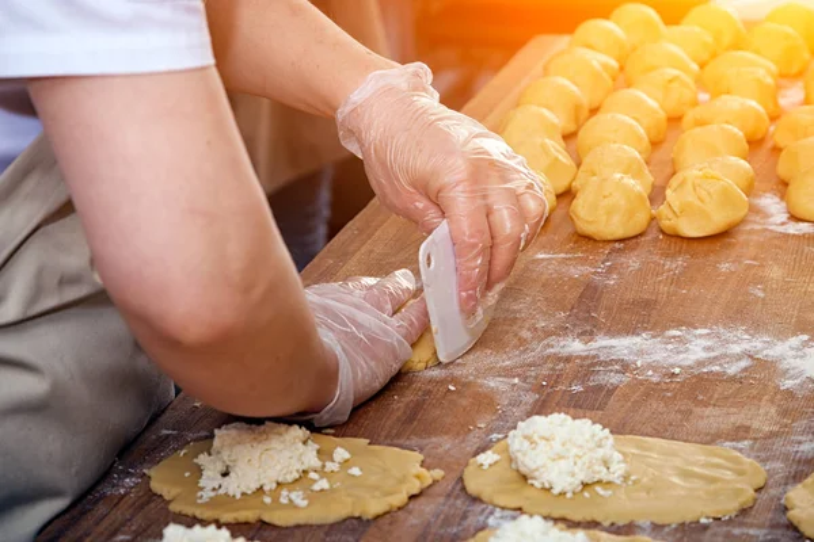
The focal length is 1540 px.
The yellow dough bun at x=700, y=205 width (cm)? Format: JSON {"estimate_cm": 6.7}
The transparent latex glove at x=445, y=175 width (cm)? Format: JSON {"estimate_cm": 8.0}
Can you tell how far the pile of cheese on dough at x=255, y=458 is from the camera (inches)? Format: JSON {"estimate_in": 34.0}
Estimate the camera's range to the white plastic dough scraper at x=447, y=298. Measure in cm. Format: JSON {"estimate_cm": 96.3}
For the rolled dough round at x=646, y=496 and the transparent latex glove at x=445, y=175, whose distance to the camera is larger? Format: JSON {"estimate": "transparent latex glove"}
